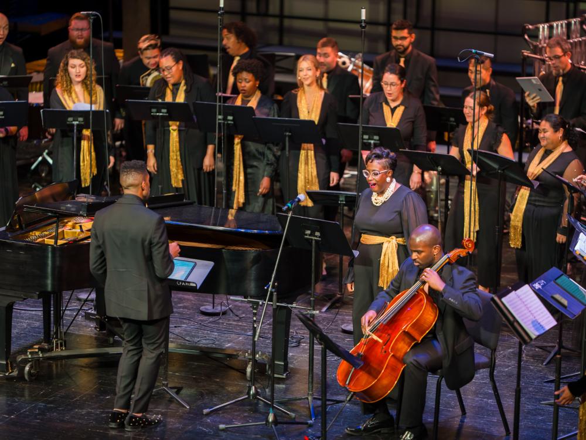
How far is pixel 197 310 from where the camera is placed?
15359mm

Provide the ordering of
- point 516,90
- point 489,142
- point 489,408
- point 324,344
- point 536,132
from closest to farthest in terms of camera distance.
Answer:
point 324,344 → point 489,408 → point 489,142 → point 536,132 → point 516,90

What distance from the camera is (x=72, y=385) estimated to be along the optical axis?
479 inches

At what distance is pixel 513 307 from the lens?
890 centimetres

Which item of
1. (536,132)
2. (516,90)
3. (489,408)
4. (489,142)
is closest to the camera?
(489,408)

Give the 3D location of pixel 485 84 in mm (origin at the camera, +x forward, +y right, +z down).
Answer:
(18187, 1847, -1296)

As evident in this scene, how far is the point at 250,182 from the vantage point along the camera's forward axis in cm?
1769

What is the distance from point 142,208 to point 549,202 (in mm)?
4982

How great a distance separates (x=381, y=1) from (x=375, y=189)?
1938 centimetres

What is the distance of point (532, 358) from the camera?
13430mm

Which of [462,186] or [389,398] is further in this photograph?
[462,186]

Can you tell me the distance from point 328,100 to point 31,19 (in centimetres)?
1221

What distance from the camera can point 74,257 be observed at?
1160cm

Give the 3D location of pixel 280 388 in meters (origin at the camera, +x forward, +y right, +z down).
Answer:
(12.23, -0.08, 1.09)

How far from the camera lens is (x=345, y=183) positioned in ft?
79.7

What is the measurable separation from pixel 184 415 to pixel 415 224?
185cm

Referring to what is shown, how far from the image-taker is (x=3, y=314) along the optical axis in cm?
1203

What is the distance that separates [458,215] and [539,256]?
4.75 feet

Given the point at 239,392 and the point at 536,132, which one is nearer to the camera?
the point at 239,392

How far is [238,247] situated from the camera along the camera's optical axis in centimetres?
1258

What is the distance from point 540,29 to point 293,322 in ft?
23.2

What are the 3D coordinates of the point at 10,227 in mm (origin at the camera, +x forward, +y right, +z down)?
(12312, -1837, 51)
